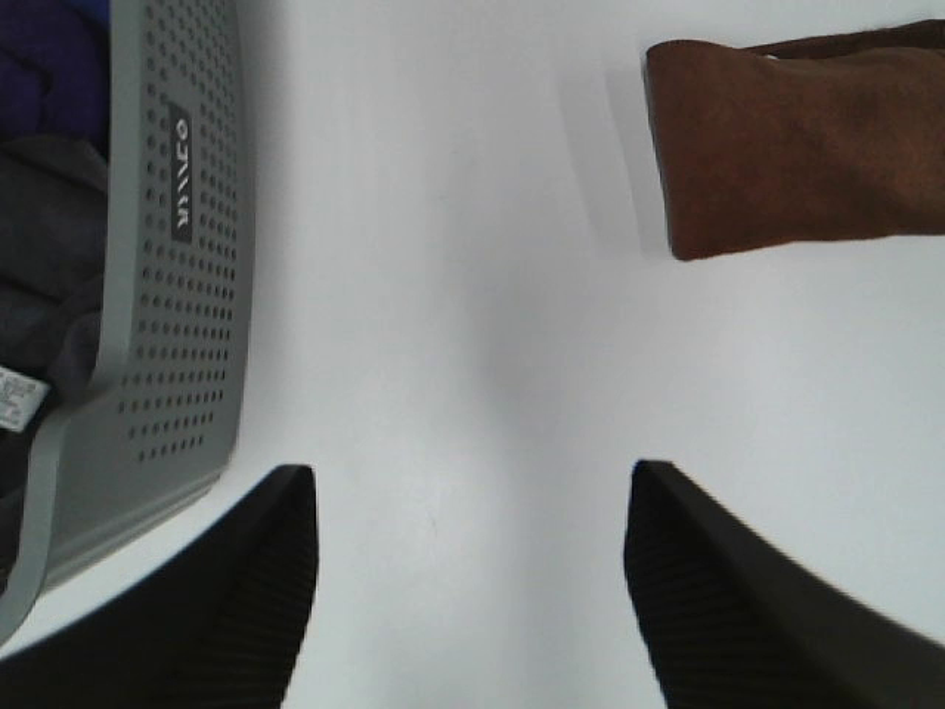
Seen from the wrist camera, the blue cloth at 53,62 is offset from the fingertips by 20.9 cm left.
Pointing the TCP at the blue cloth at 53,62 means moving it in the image up.
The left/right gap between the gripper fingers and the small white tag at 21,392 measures 22.6 cm left.
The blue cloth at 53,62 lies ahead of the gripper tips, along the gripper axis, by 30.2 cm.
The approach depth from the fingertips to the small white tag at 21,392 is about 24.1 cm.
